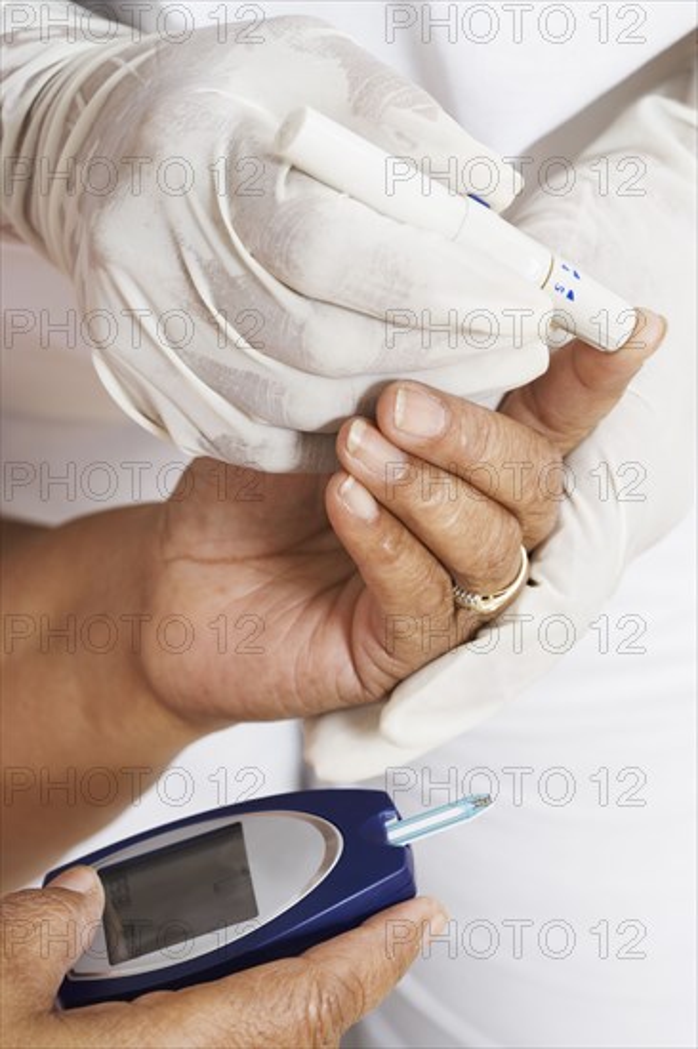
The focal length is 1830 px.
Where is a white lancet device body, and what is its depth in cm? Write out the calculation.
Position in the image: (452, 222)
Opposite edges: (285, 123), (632, 329)
Size in the image = √((632 − 285)² + (329 − 123)²) = 404 px
Real size ≈ 9.4 cm
Distance from the camera = focal length × real size ÷ size in the image = 1830 × 9.4 ÷ 404 = 42.6 cm
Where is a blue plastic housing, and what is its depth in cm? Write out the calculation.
Position in the image: (304, 920)
Opposite edges: (60, 996), (407, 847)
Size in the image = √((407 − 60)² + (996 − 847)²) = 378 px
Real size ≈ 9.5 cm
Distance from the camera = focal length × real size ÷ size in the image = 1830 × 9.5 ÷ 378 = 46.0 cm
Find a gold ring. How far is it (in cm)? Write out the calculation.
Position in the image: (492, 597)
Opposite edges: (458, 607), (527, 573)
Size in the image = √((527 − 458)² + (607 − 573)²) = 77 px
Real size ≈ 2.1 cm
Distance from the camera = focal length × real size ÷ size in the image = 1830 × 2.1 ÷ 77 = 49.9 cm
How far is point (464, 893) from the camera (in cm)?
62.5
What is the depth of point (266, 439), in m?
0.471
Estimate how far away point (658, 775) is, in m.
0.585
